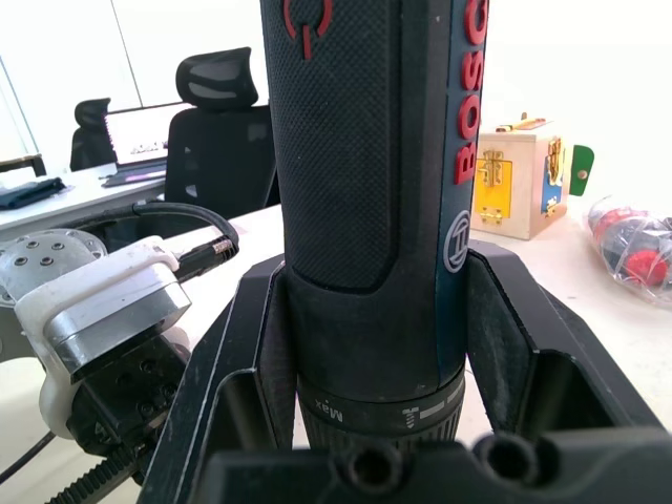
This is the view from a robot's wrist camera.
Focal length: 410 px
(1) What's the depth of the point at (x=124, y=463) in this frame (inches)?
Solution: 6.3
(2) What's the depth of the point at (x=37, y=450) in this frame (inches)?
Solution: 9.4
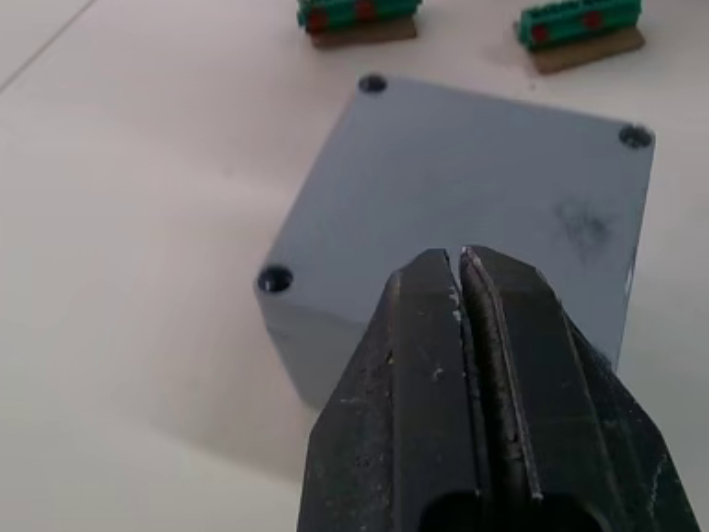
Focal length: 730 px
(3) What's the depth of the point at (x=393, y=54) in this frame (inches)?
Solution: 10.9
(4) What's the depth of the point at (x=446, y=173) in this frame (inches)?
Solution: 6.6
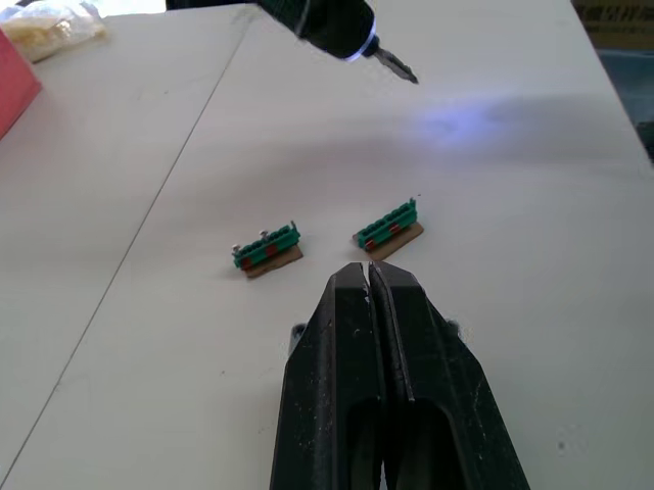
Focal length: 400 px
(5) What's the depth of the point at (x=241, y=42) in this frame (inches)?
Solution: 20.0
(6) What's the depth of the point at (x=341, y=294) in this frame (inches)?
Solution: 2.9
